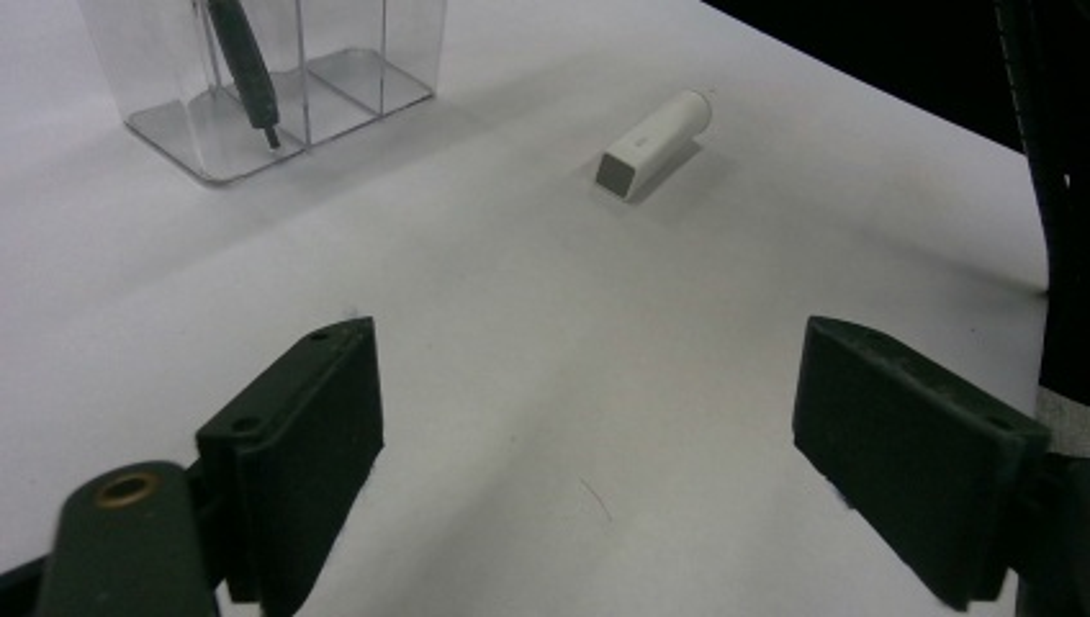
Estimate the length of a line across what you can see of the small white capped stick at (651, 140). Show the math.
Real span ≈ 2.4 cm
Opposite edges: (638, 125), (669, 162)
Span in pixels = √((669 - 638)² + (162 - 125)²) = 48 px
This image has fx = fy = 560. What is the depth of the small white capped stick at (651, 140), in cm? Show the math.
Depth = focal length × real span / span in pixels = 560 × 2.4 / 48 = 28.0 cm
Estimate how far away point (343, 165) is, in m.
0.233
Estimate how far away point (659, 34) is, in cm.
41.8
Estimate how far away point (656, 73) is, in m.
0.370
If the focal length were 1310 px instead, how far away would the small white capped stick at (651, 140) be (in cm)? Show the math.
Depth = focal length × real span / span in pixels = 1310 × 2.4 / 48 = 65.5 cm
